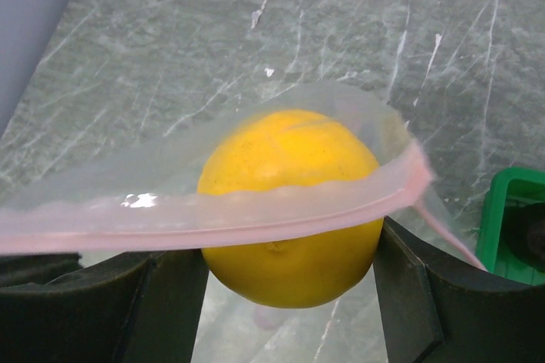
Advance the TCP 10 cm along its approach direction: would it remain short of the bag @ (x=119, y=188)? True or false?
true
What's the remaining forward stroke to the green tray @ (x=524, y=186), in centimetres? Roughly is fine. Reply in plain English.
Along where the gripper points, the separation between its tips and the green tray @ (x=524, y=186) is 12 cm.
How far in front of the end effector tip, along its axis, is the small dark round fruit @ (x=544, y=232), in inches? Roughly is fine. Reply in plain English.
Counting only the direction the gripper points, the small dark round fruit @ (x=544, y=232) is ahead of the jaw tips by 3 in.
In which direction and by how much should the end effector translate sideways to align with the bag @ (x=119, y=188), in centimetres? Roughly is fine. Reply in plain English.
Measured left/right from the fingertips, the bag @ (x=119, y=188) sits 23 cm to the left.
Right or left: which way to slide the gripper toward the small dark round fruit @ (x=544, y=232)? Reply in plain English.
With the gripper as reference, the small dark round fruit @ (x=544, y=232) sits to the right.
